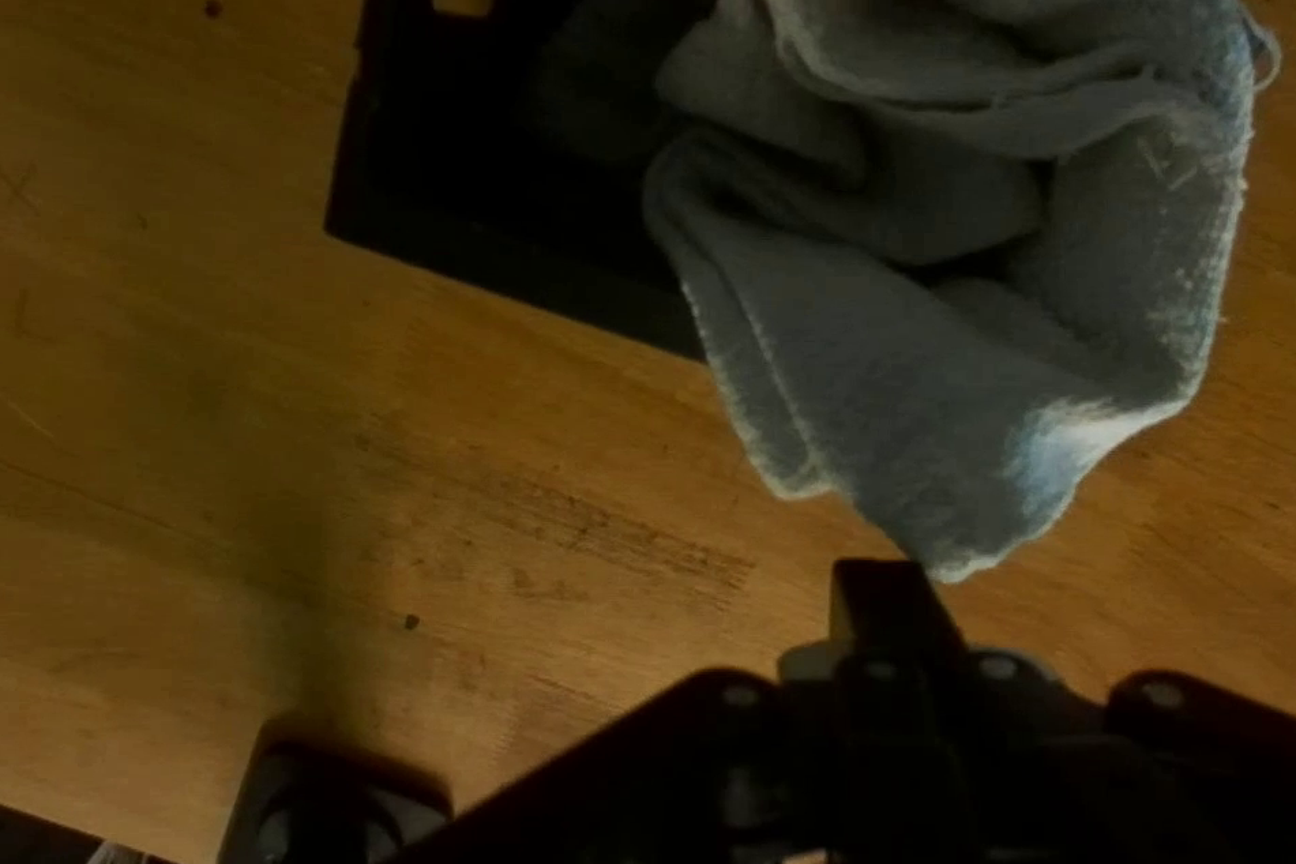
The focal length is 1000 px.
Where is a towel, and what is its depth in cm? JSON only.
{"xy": [940, 199], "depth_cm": 18.4}
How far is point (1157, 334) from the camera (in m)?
0.152
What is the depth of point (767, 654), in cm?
35.8
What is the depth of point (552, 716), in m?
0.371
